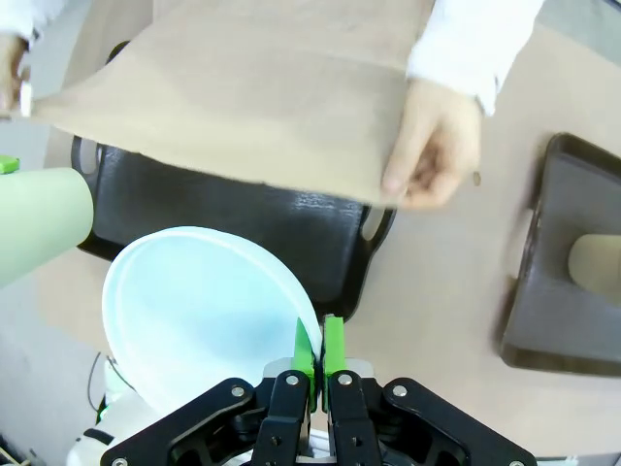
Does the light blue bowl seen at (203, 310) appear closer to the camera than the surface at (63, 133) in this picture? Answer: yes
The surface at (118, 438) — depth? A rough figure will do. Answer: roughly 44 centimeters
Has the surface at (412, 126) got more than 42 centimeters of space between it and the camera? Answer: no
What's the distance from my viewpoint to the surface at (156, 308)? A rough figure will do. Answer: roughly 17 centimeters
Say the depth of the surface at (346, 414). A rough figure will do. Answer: roughly 9 centimeters
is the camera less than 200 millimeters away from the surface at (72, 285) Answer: no
